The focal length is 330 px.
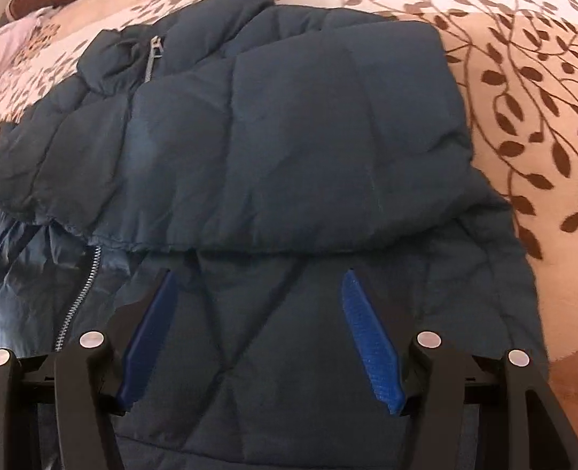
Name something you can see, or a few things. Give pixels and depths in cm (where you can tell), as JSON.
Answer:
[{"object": "dark blue puffer jacket", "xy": [259, 143], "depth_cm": 18.9}, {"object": "bed", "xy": [526, 4]}]

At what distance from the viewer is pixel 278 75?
0.691 ft

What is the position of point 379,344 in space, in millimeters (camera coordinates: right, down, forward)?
(24, 30, 83)

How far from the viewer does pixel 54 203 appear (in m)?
0.202

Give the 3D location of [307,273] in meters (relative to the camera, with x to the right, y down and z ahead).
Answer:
(0.010, 0.019, 0.165)

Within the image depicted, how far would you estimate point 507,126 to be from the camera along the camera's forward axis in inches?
7.88

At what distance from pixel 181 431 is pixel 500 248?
191mm

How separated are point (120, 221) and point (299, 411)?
0.159 meters

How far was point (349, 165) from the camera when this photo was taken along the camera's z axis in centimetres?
16.8

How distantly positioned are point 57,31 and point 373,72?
0.806 metres

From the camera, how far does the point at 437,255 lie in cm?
16.0

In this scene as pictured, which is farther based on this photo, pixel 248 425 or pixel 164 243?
pixel 164 243

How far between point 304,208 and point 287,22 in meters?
0.201

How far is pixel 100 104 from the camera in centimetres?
26.3

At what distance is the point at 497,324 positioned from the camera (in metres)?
0.136

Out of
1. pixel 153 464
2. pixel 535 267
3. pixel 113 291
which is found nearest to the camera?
pixel 153 464

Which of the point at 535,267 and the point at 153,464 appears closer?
the point at 153,464

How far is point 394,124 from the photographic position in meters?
0.172
